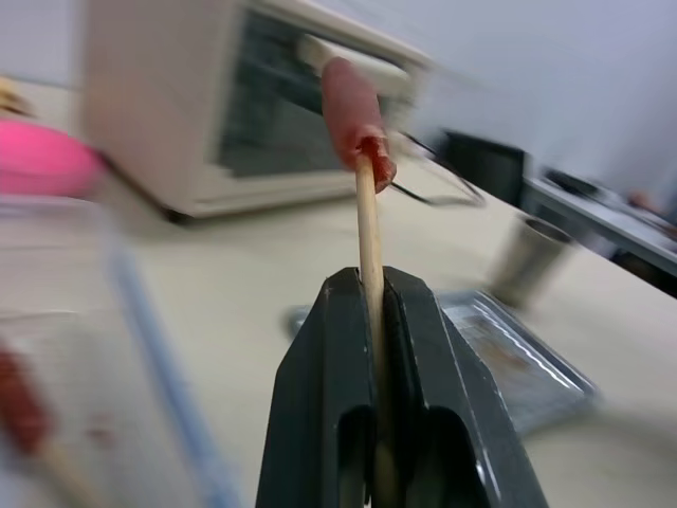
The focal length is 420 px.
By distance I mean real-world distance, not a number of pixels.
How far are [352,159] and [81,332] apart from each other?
19.9cm

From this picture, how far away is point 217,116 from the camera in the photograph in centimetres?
31.2

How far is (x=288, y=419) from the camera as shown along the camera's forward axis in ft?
0.20

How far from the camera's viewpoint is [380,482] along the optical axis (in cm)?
6.4

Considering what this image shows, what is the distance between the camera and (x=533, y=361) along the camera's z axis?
1.139 ft

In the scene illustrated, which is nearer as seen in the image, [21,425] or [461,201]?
[21,425]

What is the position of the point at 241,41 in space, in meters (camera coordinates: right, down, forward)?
(-0.063, -0.153, 0.293)

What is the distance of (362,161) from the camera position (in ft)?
0.39

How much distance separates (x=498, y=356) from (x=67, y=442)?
296 mm

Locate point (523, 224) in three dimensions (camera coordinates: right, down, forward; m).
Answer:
(0.198, -0.033, 0.427)

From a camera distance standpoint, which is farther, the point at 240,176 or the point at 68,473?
the point at 240,176

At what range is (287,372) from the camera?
67 mm

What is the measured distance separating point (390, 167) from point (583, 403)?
31.9cm

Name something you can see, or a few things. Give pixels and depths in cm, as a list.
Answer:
- wooden skewer [367,238]: 9.4 cm
- sausage [355,105]: 13.3 cm

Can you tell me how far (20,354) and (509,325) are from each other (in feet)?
1.20

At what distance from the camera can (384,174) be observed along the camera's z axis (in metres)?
0.12

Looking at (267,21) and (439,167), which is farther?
(439,167)

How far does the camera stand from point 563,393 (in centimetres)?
32.7
